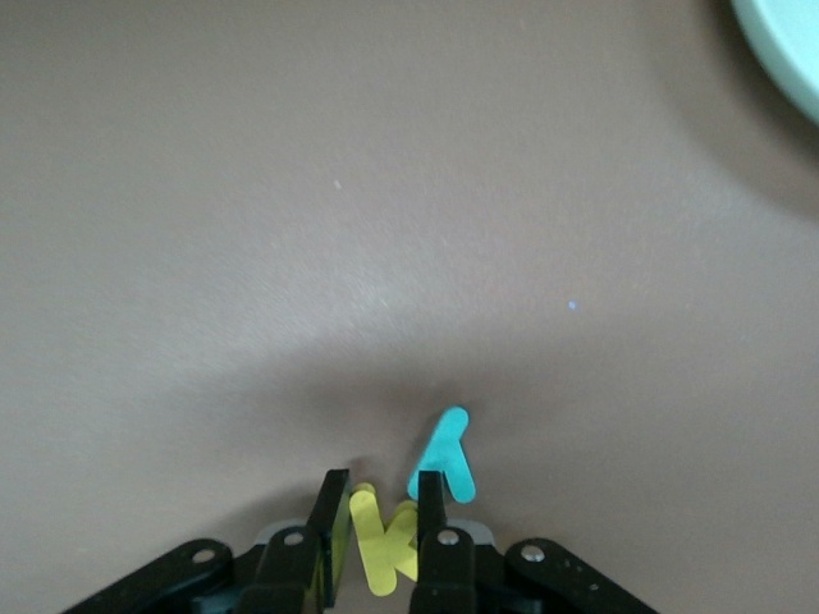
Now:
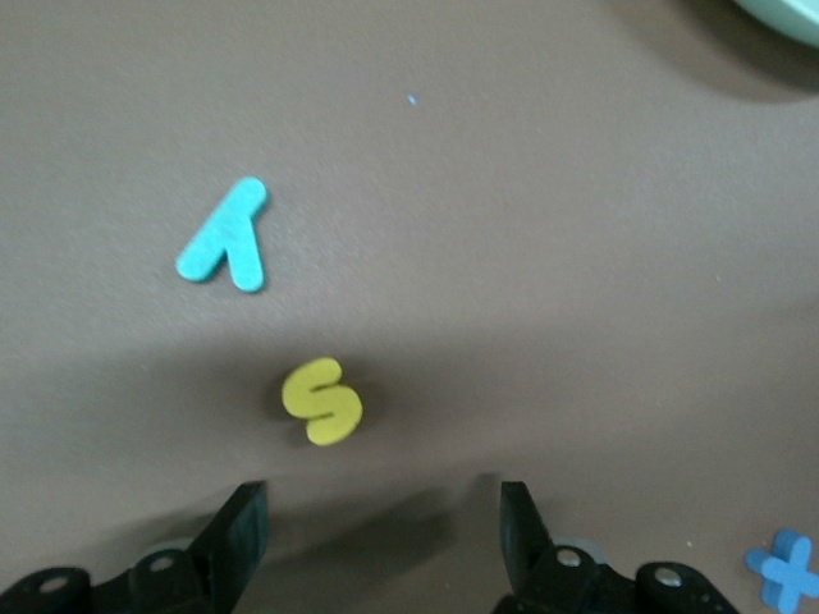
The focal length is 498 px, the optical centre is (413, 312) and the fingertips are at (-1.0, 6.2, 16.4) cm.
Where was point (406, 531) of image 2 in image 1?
out of view
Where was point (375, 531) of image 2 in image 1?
out of view
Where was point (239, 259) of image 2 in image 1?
[455, 477]
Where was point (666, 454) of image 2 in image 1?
out of view
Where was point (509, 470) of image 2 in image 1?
out of view
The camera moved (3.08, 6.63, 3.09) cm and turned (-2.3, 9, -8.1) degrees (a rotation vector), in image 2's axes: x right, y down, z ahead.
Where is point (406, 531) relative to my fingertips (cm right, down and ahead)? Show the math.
Match in image 1: out of view, so can't triangulate
Depth ≈ 16.1 cm
Right of the camera = (x - centre x) · depth / focal length = (406 - 413) · 16.1 / 498 = -0.2 cm
Down from the camera = (y - centre y) · depth / focal length = (531 - 312) · 16.1 / 498 = 7.1 cm
Offset = (right, down, depth) - fingertips = (-0.2, 7.1, 16.1) - (-1.0, 6.2, 16.4) = (0.8, 0.9, -0.3) cm
Would the fingertips close on that exact spot? yes
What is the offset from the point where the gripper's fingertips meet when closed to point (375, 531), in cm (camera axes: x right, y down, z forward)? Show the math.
Match in image 1: out of view, so can't triangulate
Depth ≈ 15.8 cm
Right of the camera = (x - centre x) · depth / focal length = (375 - 413) · 15.8 / 498 = -1.2 cm
Down from the camera = (y - centre y) · depth / focal length = (531 - 312) · 15.8 / 498 = 6.9 cm
Offset = (right, down, depth) - fingertips = (-1.2, 6.9, 15.8) - (-1.0, 6.2, 16.4) = (-0.2, 0.7, -0.6) cm
Would the fingertips close on that exact spot? yes
